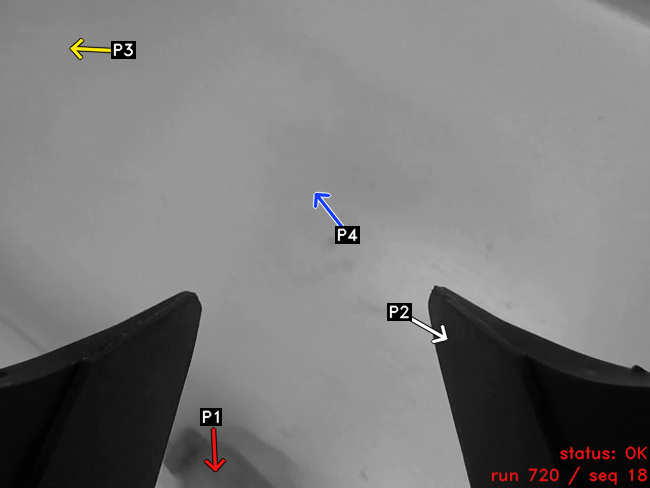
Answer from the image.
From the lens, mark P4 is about 451 millimetres away.
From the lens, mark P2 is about 129 millimetres away.
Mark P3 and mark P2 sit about 575 millimetres from each other.
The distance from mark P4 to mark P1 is 286 millimetres.
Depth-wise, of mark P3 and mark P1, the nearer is mark P1.
